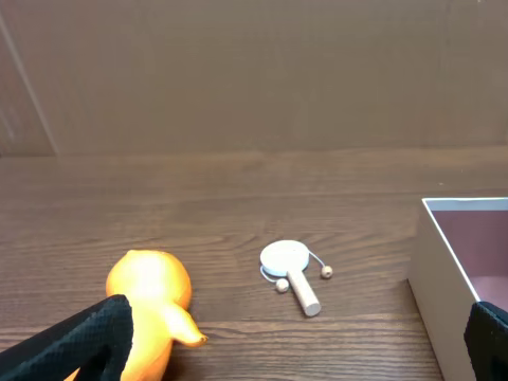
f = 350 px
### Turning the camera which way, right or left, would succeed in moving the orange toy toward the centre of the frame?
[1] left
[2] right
[1] left

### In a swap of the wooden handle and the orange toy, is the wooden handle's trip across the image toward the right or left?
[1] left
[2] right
[1] left

